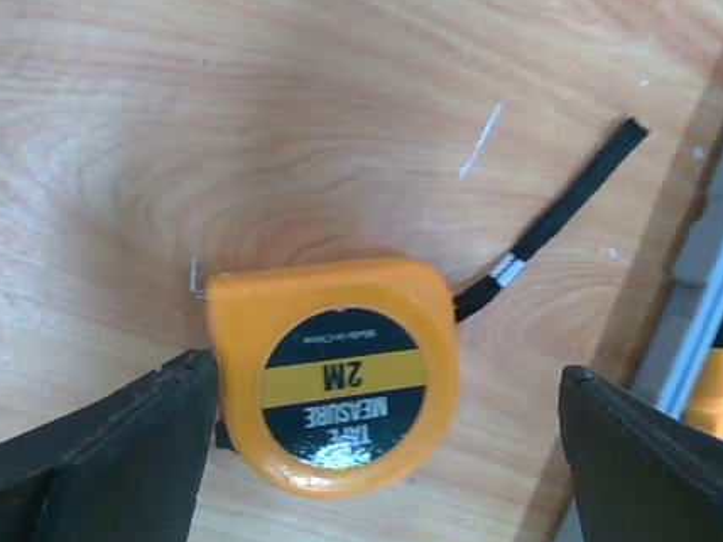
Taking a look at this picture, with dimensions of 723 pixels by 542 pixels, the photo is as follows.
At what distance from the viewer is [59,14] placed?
0.148 meters

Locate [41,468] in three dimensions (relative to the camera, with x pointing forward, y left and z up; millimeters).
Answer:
(83, 40, -25)

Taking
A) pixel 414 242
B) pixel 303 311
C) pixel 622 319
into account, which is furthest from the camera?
pixel 622 319

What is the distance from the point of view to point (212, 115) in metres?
0.159

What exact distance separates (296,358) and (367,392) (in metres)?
0.019

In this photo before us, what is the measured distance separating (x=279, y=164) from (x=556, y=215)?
0.077m

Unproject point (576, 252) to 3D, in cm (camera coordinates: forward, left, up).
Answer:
(18.9, -6.2, 0.5)

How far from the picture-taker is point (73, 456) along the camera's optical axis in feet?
0.292

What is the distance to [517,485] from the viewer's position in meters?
0.198

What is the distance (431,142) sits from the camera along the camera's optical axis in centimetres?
17.3

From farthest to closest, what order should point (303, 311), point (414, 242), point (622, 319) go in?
point (622, 319)
point (414, 242)
point (303, 311)

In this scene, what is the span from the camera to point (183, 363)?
0.141 metres

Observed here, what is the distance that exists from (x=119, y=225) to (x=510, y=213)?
0.101 m

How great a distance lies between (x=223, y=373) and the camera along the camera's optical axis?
0.151 meters

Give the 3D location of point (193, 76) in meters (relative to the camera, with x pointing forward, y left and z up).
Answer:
(0.156, 0.039, 0.045)

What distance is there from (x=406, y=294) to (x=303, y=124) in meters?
0.049

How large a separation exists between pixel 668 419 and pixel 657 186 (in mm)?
105

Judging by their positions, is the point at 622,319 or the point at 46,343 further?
the point at 622,319

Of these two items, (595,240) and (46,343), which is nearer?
(46,343)

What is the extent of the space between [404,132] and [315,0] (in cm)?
3.8

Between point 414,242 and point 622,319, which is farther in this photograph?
point 622,319

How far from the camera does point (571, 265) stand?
189 mm

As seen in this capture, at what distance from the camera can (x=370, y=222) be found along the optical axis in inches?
6.79
